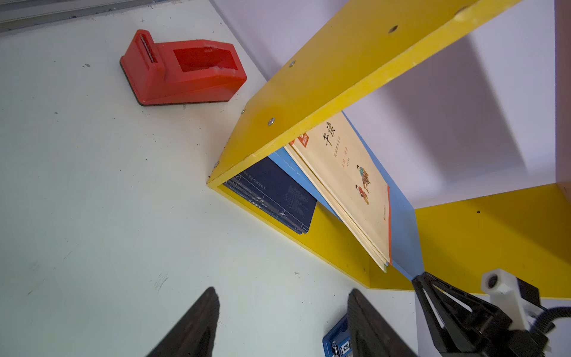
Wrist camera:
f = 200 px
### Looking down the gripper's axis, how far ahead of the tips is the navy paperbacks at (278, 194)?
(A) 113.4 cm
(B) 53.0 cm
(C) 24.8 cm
C

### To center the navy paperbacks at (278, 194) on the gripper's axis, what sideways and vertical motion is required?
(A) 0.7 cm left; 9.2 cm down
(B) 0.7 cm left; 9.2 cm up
A

